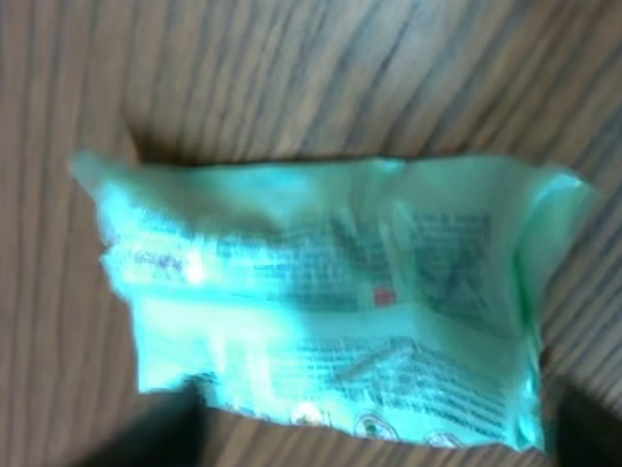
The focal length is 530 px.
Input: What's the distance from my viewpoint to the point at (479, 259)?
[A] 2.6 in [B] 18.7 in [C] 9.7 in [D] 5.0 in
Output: D
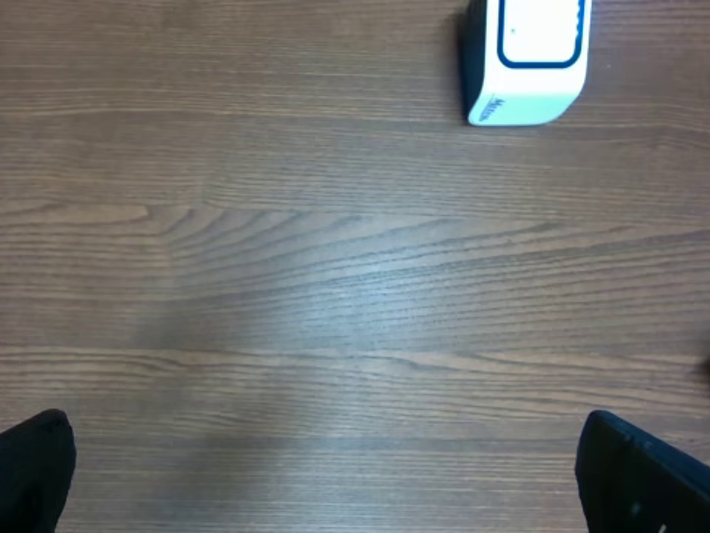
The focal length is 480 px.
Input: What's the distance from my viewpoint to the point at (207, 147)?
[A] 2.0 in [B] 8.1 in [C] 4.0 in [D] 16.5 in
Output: D
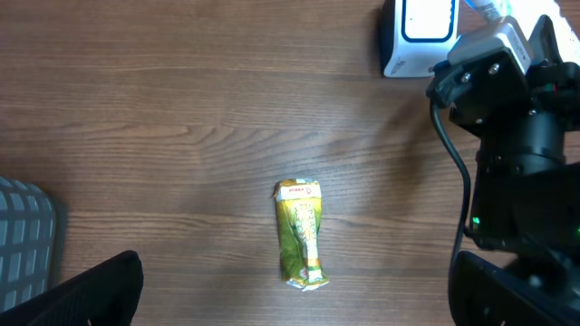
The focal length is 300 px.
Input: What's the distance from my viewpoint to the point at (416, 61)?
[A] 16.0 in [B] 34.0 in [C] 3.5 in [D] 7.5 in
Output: A
